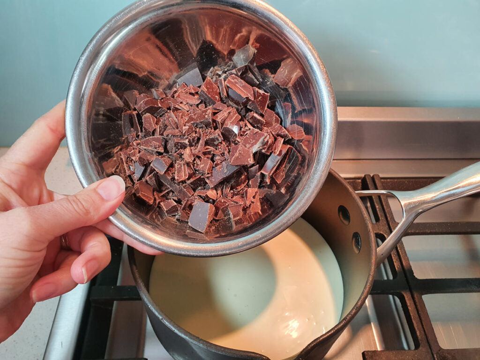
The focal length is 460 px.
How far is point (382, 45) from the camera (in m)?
0.350
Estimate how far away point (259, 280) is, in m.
0.315
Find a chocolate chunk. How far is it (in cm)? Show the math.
Pixel: (221, 173)
Edges: (207, 182), (234, 165)
Apparent size = √((234 − 207)² + (182 − 165)²) = 32 px
Real size ≈ 1.8 cm
Distance from the camera = focal length × real size / apparent size = 460 × 1.8 / 32 = 25.9 cm
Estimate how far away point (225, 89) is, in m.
0.275
